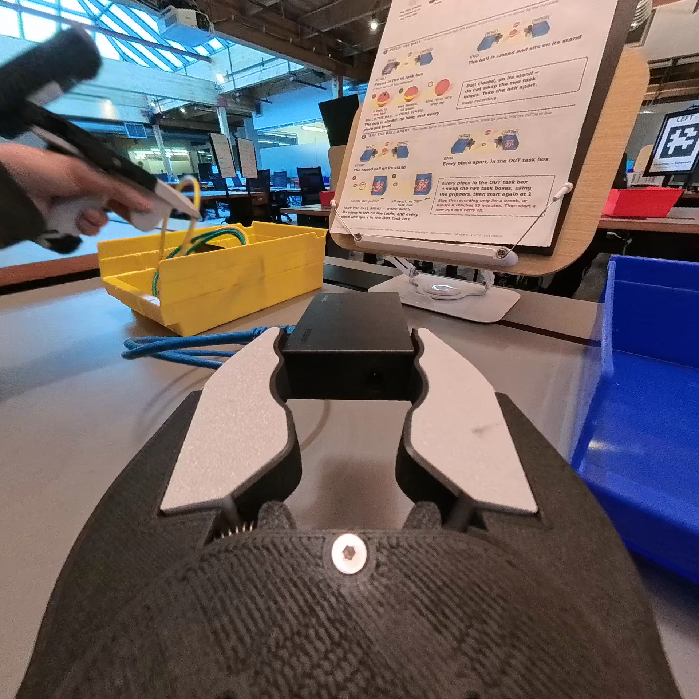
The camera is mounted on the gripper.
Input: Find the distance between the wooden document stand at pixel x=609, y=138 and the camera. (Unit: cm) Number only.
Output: 29.6
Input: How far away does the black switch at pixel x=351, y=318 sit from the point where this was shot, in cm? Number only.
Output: 13.9
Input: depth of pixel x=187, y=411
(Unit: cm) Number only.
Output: 8.3
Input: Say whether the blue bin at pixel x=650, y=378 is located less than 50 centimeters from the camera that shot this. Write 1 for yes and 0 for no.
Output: 1
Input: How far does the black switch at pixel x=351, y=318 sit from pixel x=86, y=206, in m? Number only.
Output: 0.345
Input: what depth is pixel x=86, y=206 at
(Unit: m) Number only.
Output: 0.303
